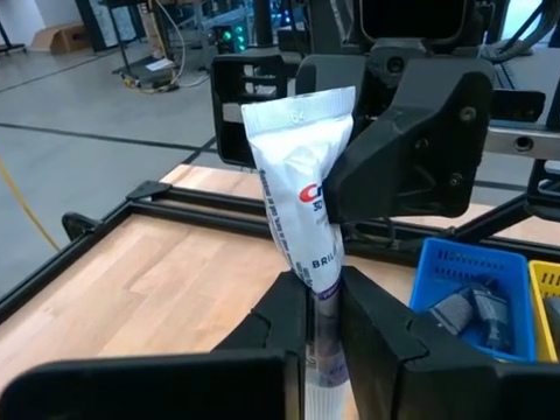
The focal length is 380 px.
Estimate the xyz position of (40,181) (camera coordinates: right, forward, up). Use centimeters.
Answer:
(-171.2, 271.8, 20.4)

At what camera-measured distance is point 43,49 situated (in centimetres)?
576.3

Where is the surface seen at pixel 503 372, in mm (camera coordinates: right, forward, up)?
(21, 35, -15)

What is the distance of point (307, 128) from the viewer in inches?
3.98

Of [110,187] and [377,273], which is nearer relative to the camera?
[377,273]

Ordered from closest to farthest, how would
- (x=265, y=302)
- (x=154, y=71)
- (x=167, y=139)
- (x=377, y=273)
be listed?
(x=265, y=302), (x=377, y=273), (x=167, y=139), (x=154, y=71)

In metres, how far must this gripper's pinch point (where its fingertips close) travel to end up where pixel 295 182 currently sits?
0.034

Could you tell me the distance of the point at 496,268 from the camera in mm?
444

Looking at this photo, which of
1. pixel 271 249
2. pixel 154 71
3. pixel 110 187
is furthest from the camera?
pixel 154 71

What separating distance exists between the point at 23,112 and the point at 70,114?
637mm

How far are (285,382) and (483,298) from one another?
44.7 cm

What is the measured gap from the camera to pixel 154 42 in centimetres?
465.0

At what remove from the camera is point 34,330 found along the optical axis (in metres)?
0.477

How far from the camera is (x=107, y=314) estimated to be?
1.610 feet

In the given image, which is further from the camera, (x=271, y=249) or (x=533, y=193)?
(x=271, y=249)

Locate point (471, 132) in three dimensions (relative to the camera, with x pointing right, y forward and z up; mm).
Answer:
(67, 131, 27)

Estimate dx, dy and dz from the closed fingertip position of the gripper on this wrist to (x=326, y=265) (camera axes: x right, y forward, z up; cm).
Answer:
(-0.1, -1.7, 0.7)

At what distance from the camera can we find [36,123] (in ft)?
12.264

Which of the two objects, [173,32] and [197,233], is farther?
[173,32]

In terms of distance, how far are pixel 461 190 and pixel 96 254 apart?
0.580 m

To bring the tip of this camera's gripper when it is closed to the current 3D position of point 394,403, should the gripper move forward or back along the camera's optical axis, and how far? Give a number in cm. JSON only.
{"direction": "back", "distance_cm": 4.8}

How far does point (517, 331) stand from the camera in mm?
369

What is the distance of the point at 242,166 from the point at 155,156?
287.1 centimetres

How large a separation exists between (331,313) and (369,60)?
0.359 ft

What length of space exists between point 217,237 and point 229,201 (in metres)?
0.078

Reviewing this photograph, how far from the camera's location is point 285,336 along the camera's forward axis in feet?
0.217

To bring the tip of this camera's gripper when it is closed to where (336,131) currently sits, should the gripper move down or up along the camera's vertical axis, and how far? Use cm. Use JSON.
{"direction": "up", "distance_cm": 4.2}
